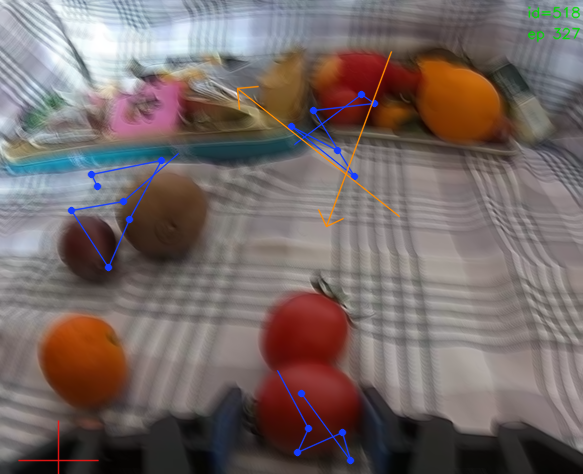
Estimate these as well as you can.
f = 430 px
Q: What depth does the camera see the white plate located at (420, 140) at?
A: Roughly 353 mm.
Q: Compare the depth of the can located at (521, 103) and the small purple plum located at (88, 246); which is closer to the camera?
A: The small purple plum.
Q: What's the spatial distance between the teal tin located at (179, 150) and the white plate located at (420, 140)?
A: Roughly 200 mm.
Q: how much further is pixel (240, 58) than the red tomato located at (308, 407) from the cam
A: Roughly 376 mm.
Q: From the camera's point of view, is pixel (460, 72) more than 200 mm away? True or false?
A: True.
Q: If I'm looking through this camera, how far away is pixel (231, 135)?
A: Roughly 326 mm.
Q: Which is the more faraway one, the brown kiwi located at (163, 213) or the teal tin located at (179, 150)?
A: The teal tin.
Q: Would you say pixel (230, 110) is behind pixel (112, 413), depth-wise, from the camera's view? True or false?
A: True.
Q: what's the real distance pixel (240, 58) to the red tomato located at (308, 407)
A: Roughly 469 mm.
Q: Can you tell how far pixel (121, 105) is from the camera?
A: Roughly 359 mm.
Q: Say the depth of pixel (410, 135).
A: Roughly 357 mm.
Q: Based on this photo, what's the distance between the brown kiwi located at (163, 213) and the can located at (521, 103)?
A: Roughly 386 mm.
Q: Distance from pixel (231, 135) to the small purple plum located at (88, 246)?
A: Roughly 151 mm.
